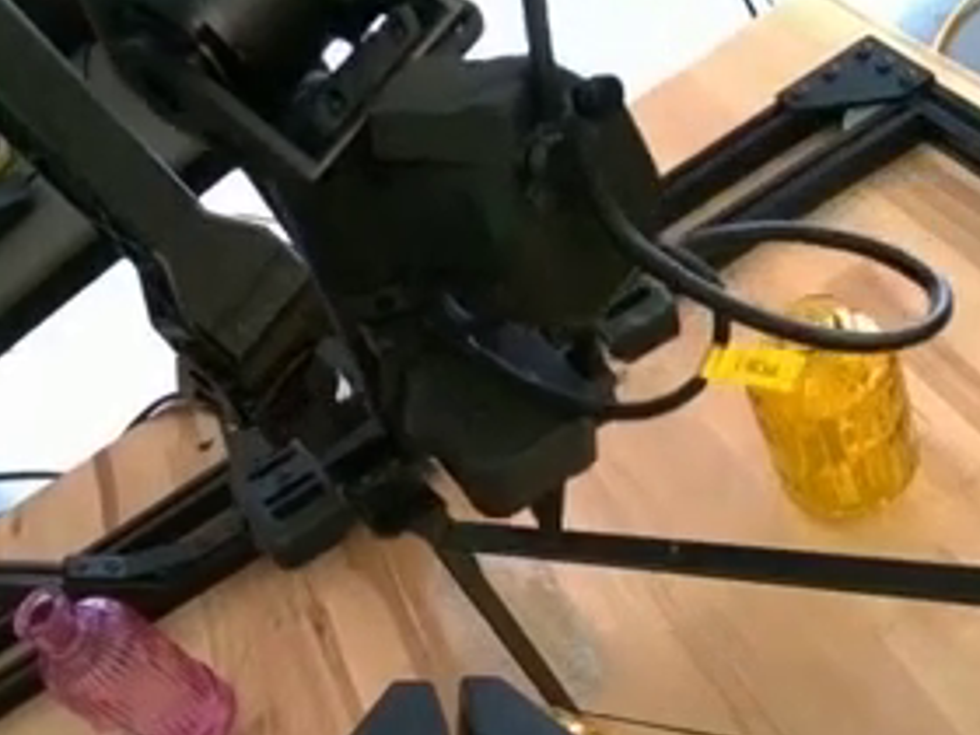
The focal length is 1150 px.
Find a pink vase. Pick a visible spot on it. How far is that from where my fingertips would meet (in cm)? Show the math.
Where the fingertips would meet: at (448, 729), depth ~ 10.9 cm
Pink vase: at (124, 677), depth ~ 56.9 cm
Forward = object depth - fingertip depth = 56.9 - 10.9 = 46.0 cm
Right of the fingertips ~ -11.6 cm
Down from the fingertips ~ 5.2 cm
Total distance = sqrt(forward**2 + right**2 + down**2) = sqrt(46.0**2 + (-11.6)**2 + 5.2**2) = 47.7 cm
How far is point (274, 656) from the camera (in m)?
0.637
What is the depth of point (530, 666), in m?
0.446
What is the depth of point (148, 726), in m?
0.584
